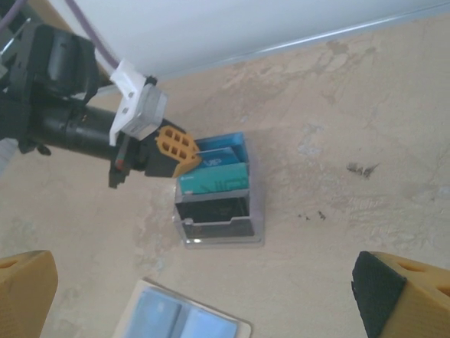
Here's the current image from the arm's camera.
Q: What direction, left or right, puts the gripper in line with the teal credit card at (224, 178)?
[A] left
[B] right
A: B
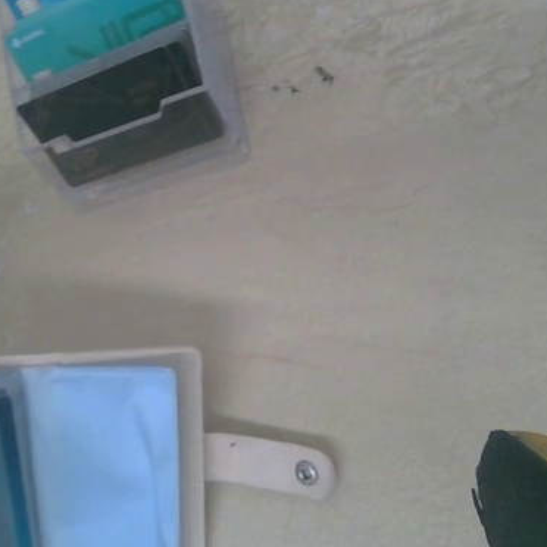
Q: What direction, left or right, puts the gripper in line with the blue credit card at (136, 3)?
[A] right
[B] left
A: B
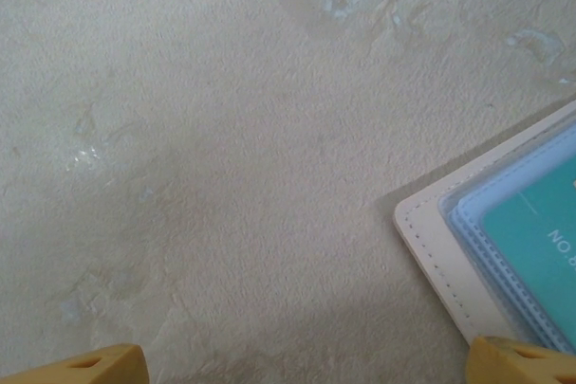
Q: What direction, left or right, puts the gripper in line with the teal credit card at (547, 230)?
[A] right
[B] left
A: A
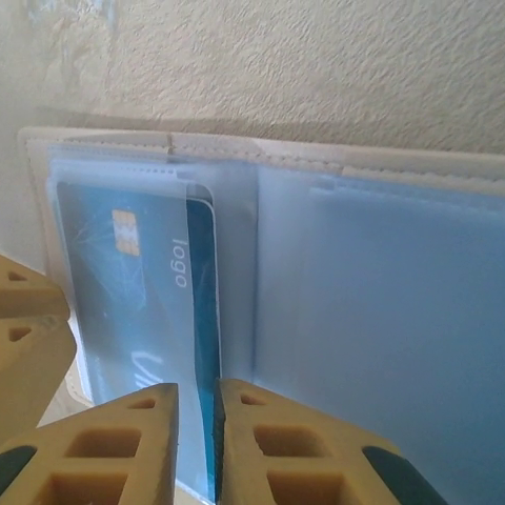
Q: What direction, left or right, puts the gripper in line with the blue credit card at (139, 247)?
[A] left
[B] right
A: A
